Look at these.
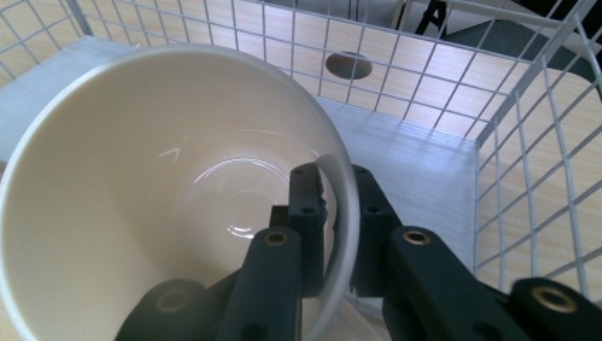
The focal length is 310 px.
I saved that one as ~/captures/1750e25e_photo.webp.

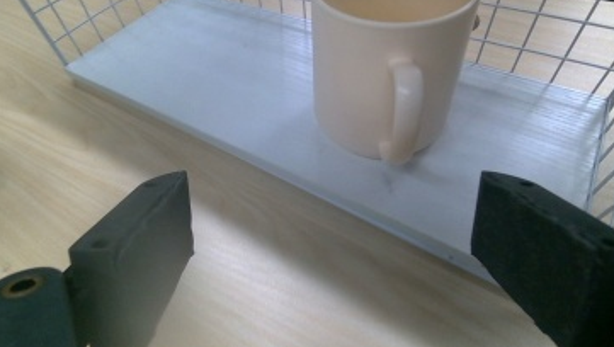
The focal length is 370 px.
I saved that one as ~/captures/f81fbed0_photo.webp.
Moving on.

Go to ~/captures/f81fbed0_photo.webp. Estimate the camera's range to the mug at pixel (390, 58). The mug at pixel (390, 58) sits about 16 centimeters away.
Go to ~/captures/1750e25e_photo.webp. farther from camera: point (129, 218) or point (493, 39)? That would be point (493, 39).
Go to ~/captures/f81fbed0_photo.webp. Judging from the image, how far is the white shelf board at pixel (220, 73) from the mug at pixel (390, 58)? It comes to 17 centimeters.
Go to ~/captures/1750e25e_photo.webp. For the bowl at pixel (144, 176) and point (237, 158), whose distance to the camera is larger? Looks like point (237, 158).
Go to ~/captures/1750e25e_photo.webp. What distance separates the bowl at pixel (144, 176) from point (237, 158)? I get 5 centimeters.
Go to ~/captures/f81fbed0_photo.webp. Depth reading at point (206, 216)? Close to 23 centimeters.
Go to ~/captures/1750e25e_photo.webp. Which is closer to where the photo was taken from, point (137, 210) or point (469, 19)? Point (137, 210), it seems.
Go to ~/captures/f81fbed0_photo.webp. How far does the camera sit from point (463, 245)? 19 centimeters from the camera.
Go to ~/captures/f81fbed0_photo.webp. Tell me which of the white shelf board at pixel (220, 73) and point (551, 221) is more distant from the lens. It would be the white shelf board at pixel (220, 73).
